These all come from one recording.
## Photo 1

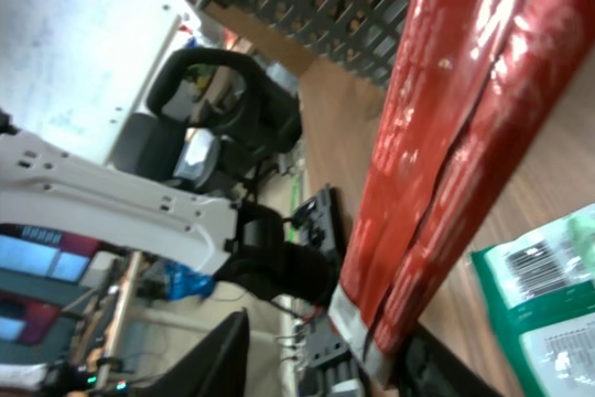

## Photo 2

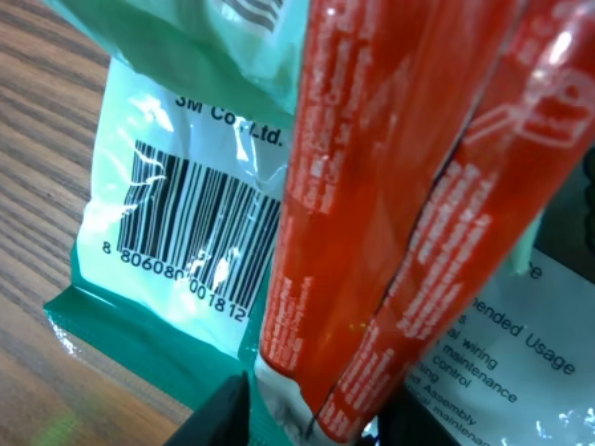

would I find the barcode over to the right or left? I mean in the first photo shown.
Right
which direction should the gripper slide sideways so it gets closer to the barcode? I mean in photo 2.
Left
